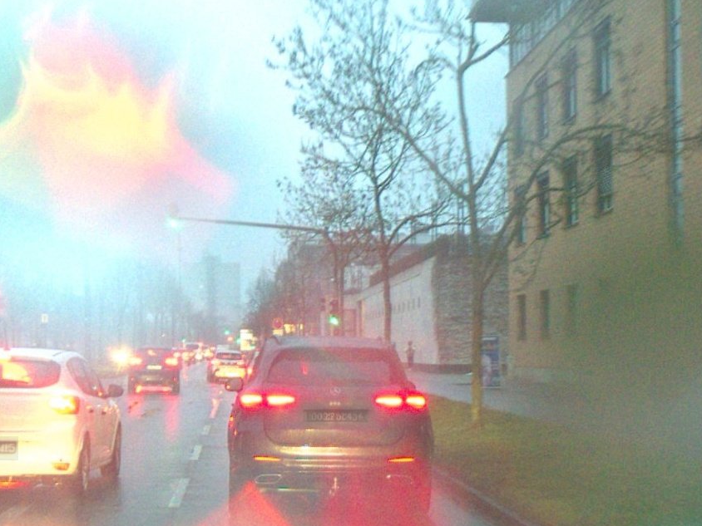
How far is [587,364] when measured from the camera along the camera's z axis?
4001 cm

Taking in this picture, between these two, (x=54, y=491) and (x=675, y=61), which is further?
(x=675, y=61)

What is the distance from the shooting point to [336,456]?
11279 millimetres

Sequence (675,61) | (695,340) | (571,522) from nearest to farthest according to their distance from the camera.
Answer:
(571,522) → (695,340) → (675,61)

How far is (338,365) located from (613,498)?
2.79 meters

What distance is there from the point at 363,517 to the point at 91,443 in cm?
315

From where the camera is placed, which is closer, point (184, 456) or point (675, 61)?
point (184, 456)

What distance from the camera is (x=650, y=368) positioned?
32.3 m

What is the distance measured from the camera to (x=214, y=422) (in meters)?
11.3

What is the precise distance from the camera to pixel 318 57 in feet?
75.9

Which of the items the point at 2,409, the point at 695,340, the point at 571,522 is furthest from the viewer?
the point at 695,340

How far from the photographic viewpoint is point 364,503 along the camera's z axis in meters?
11.2

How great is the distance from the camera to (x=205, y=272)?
11.2 metres

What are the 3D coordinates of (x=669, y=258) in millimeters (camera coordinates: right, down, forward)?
(7717, -95, 32374)

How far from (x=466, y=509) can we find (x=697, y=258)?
67.4 ft

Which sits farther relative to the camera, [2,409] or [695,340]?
[695,340]

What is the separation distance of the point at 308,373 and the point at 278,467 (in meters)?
0.81

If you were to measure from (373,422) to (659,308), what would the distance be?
75.8ft

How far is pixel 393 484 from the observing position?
11258 millimetres

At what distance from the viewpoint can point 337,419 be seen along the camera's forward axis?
11.3 meters

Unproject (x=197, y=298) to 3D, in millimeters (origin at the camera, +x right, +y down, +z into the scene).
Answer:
(-1283, 287, 11250)

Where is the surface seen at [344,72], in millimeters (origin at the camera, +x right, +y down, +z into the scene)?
(-105, -3170, 23750)

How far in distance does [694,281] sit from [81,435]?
20332 mm
